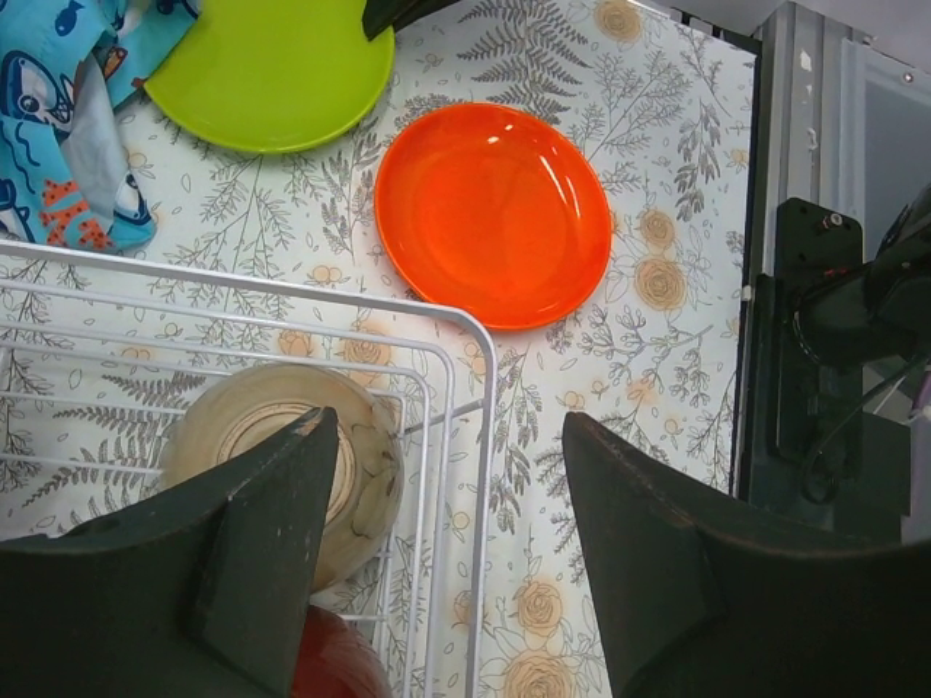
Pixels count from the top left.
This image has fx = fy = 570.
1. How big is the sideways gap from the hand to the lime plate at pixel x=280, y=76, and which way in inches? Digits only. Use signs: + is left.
4.3
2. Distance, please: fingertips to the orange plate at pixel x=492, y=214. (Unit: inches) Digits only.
9.4
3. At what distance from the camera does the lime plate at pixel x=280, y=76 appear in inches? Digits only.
13.8
